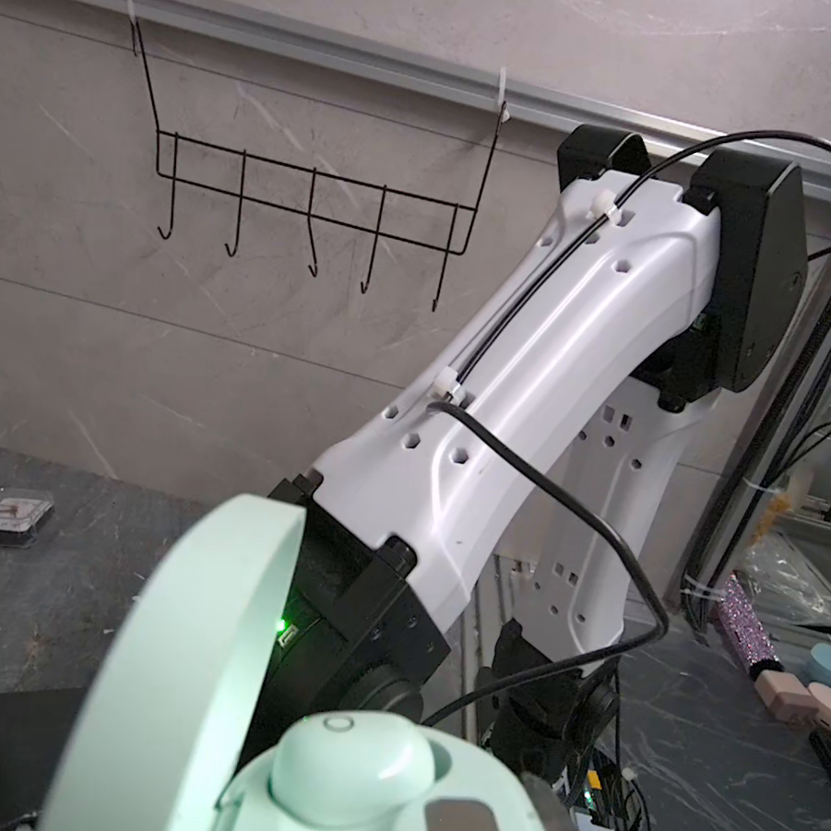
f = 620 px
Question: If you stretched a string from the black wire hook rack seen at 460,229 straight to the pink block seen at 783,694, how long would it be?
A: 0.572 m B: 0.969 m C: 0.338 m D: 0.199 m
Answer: A: 0.572 m

